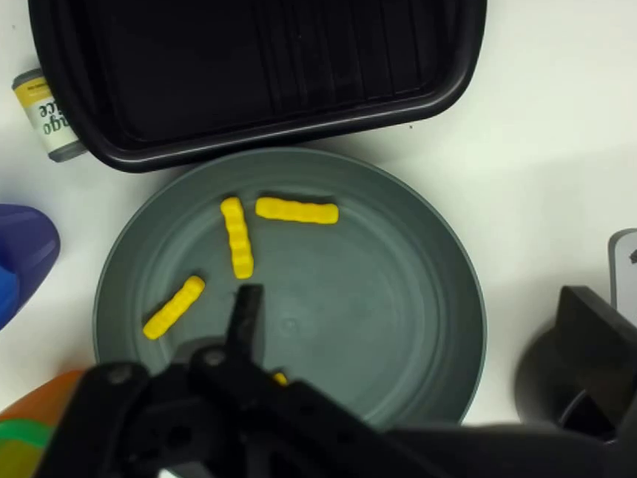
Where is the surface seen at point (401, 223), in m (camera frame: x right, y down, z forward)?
(0.053, -0.010, 0.351)

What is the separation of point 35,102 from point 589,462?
1.099 feet

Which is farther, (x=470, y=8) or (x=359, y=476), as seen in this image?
(x=470, y=8)

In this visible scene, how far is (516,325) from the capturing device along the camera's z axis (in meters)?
0.38

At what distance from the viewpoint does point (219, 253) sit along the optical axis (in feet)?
1.19

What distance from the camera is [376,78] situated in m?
0.33

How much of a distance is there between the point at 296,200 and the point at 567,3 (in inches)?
8.04

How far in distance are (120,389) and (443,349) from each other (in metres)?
0.29

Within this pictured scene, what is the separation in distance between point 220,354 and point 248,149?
230 millimetres

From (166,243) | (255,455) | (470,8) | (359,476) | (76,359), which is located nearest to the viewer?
(359,476)

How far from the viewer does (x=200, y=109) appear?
13.26 inches

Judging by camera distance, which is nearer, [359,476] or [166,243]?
[359,476]

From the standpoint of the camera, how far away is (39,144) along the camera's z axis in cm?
35.2

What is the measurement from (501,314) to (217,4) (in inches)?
10.82

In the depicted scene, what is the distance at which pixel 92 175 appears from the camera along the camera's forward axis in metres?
0.36

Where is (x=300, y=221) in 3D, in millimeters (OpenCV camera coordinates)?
(-12, -11, 351)

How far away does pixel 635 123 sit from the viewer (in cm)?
35.0

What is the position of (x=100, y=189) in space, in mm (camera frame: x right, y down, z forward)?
(-146, -33, 360)

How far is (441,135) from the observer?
35.1 centimetres

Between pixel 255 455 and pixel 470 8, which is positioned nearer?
pixel 255 455

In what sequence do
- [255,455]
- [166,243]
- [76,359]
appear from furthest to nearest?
1. [76,359]
2. [166,243]
3. [255,455]

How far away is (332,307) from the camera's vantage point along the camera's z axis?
0.37 metres

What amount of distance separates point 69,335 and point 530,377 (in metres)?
0.32
